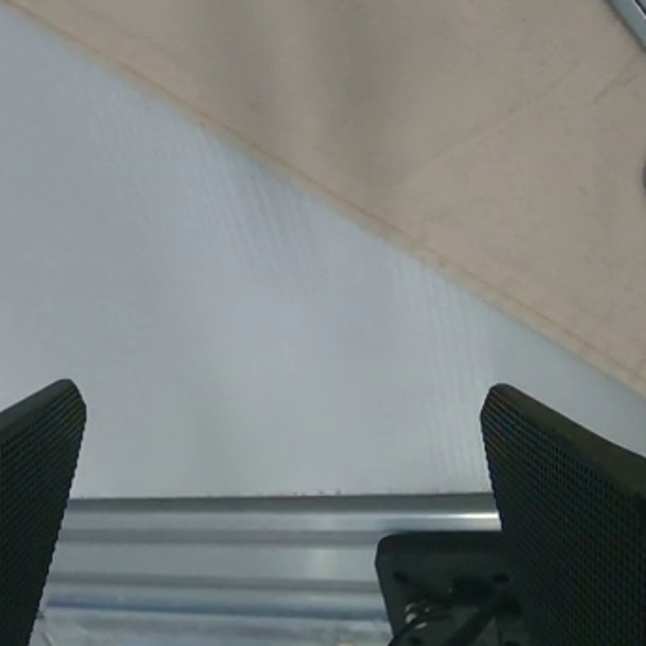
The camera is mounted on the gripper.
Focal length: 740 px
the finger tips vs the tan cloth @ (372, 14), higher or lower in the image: Lower
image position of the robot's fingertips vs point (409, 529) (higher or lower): Higher
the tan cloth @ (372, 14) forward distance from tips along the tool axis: 10.9 centimetres
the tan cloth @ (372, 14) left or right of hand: Right
